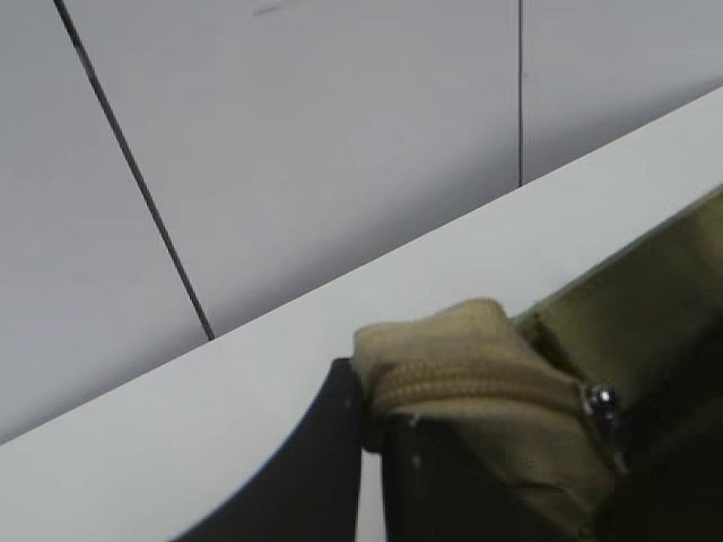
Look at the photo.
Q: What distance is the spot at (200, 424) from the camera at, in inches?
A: 15.5 in
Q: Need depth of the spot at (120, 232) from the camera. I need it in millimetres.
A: 408 mm
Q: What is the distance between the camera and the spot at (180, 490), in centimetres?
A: 35.2 cm
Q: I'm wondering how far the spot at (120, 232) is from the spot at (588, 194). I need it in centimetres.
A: 42.1 cm
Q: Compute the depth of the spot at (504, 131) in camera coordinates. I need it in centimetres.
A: 58.0 cm
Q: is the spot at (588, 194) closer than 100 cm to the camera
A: yep
